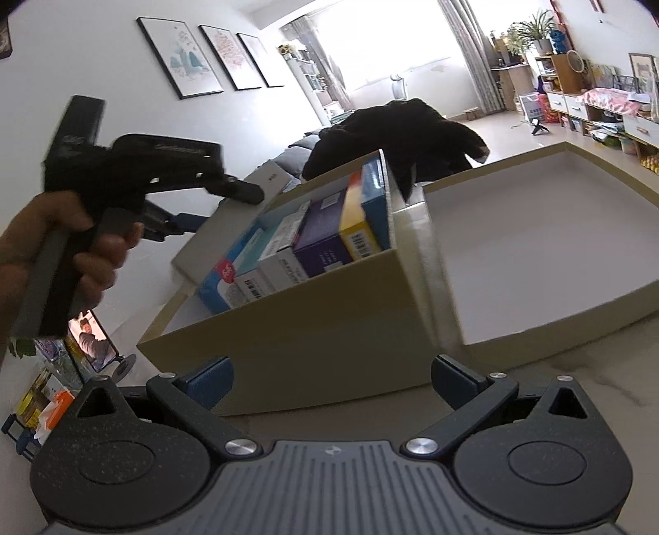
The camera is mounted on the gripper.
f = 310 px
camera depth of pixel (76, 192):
14 cm
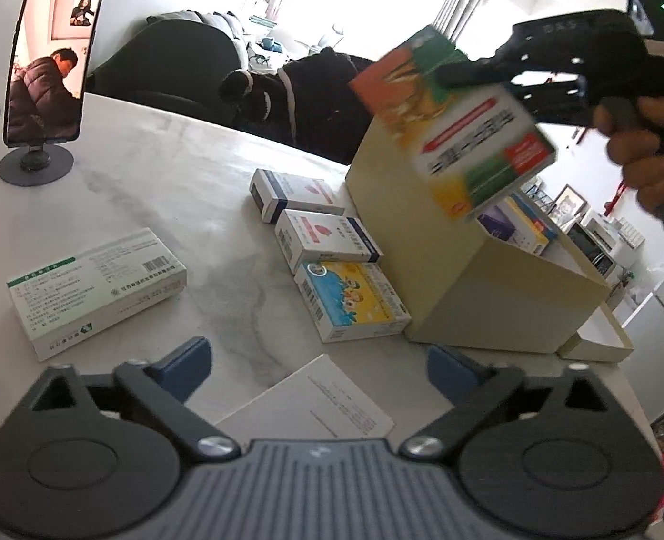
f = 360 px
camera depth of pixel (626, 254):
166 cm
